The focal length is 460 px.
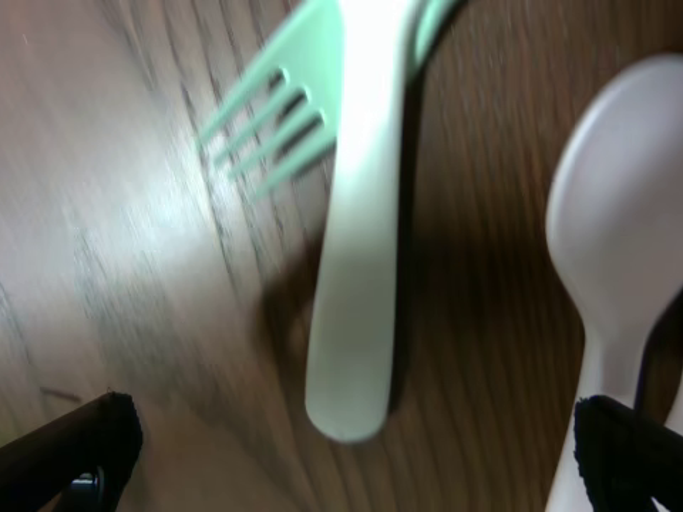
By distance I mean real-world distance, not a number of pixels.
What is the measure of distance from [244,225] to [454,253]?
0.053 m

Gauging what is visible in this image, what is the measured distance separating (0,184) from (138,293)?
46mm

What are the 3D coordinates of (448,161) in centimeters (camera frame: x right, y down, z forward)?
(2.4, -2.1, 10.5)

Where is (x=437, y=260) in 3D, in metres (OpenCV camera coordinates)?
(0.024, 0.001, 0.113)

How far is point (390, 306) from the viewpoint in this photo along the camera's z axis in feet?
0.367

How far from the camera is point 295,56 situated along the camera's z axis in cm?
9.5

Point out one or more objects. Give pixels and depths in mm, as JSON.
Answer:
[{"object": "white spoon", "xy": [631, 185], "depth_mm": 96}]

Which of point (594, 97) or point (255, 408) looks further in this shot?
point (255, 408)

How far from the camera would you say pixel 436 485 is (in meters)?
0.136

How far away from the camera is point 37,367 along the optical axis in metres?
0.143

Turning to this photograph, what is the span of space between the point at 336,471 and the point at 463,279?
7.2cm

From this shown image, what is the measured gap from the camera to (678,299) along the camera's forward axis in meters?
0.107

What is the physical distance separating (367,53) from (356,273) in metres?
0.048

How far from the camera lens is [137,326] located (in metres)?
0.133

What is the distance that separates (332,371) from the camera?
11.8cm

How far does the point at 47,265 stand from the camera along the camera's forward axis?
13.0cm

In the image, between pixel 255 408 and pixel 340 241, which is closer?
pixel 340 241

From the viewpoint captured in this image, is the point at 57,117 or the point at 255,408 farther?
the point at 255,408
